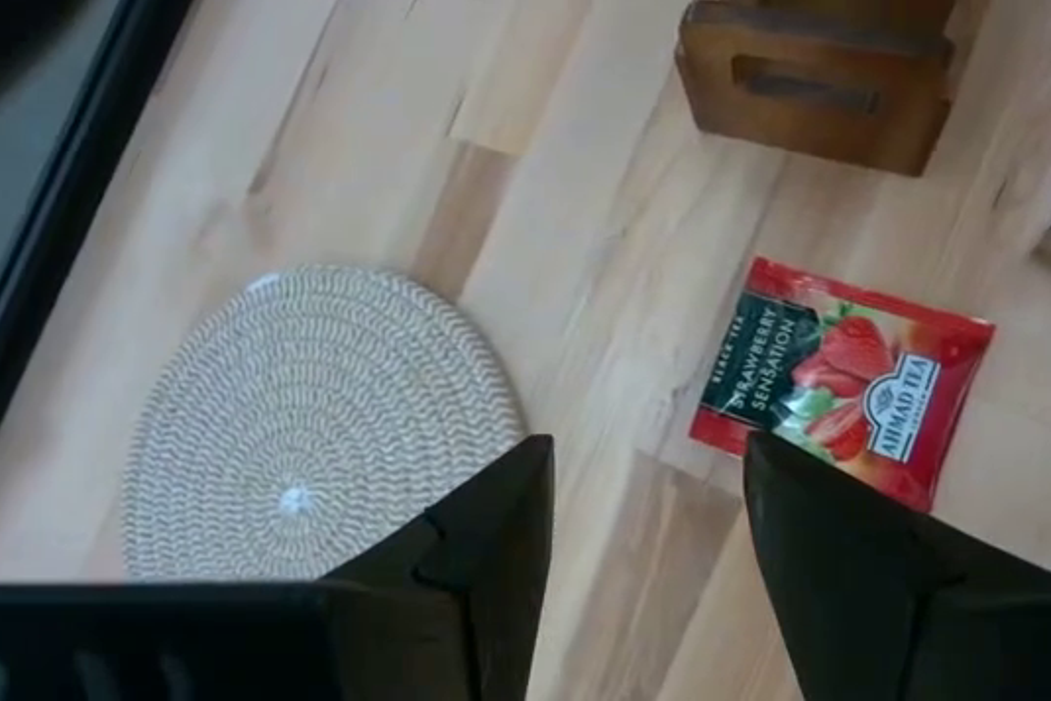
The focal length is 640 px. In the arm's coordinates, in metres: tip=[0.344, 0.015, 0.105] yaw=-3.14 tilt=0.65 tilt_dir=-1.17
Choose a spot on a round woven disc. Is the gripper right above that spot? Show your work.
Round woven disc: pixel (307, 415)
Going straight down, the gripper lands at: (719, 487)
Error right in the image ≈ -0.165 m
Error up in the image ≈ 0.030 m
Image right, in the arm's axes = (cos(yaw), sin(yaw)) = (cos(-3.14), sin(-3.14)) = (-1.000, -0.002)
Image up, in the arm's axes = (-sin(yaw), cos(yaw)) = (0.002, -1.000)
Move = error right × image right + error up × image up = -0.165 × (-1.000, -0.002) + 0.030 × (0.002, -1.000) = (0.165, -0.030) m
Goal = tip + move = (0.344, 0.015) + (0.165, -0.030) = (0.509, -0.015) m
Length of the move = √(0.165² + (-0.030)²) = 0.168 m
Lined up (within 0.02 m)? 0.168 ≥ 0.02, so no
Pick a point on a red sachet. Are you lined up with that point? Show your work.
Red sachet: pixel (841, 379)
Going straight down, the gripper lands at: (719, 487)
Error right in the image ≈ 0.040 m
Error up in the image ≈ 0.033 m
Image right, in the arm's axes = (cos(yaw), sin(yaw)) = (cos(-3.14), sin(-3.14)) = (-1.000, -0.002)
Image up, in the arm's axes = (-sin(yaw), cos(yaw)) = (0.002, -1.000)
Move = error right × image right + error up × image up = 0.040 × (-1.000, -0.002) + 0.033 × (0.002, -1.000) = (-0.040, -0.033) m
Goal = tip + move = (0.344, 0.015) + (-0.040, -0.033) = (0.304, -0.018) m
Length of the move = √((-0.040)² + (-0.033)²) = 0.052 m
Lined up (within 0.02 m)? 0.052 ≥ 0.02, so no
